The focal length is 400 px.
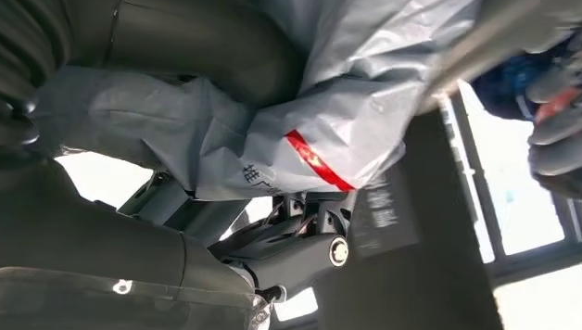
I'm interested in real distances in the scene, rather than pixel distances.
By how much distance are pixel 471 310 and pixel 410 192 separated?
0.362 feet

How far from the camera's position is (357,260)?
32.6 centimetres

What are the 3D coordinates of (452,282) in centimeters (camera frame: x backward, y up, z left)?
(-32.1, -9.7, -13.3)

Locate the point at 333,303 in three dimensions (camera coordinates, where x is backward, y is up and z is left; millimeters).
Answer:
(-328, -115, -35)

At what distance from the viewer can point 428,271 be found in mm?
322

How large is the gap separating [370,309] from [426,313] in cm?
4.7

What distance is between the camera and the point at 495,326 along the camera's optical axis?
1.053ft

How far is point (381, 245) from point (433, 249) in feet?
0.140

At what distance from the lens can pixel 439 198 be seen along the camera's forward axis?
321 millimetres

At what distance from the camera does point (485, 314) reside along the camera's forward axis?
0.321 m

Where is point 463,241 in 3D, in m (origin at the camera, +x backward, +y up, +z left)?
(-0.320, -0.063, -0.142)

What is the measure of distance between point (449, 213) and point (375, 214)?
0.197 ft

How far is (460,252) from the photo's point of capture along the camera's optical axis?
12.61 inches

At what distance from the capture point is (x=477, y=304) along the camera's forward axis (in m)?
0.320

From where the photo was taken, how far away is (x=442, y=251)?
12.63 inches

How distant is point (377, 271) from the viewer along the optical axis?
32.5 cm
